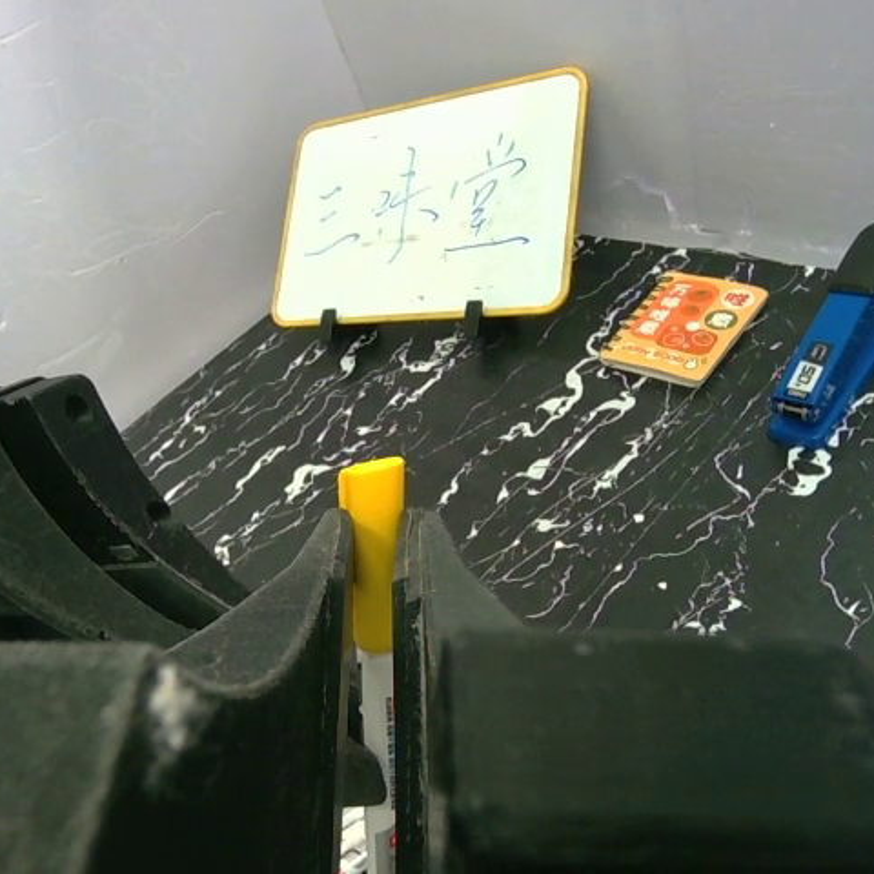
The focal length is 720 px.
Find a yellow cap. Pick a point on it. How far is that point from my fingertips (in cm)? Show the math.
Where the fingertips would meet: pixel (382, 524), depth ≈ 14.9 cm
Yellow cap: pixel (374, 483), depth ≈ 14.2 cm
Forward = object depth - fingertip depth = 14.2 - 14.9 = -0.7 cm
Right of the fingertips ≈ -0.1 cm
Down from the fingertips ≈ -0.9 cm
Straight-line distance = √(forward² + right² + down²) = √((-0.7)² + (-0.1)² + (-0.9)²) = 1.1 cm
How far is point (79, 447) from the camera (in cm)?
16.7
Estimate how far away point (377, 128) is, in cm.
67.4
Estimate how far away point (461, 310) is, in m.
0.59
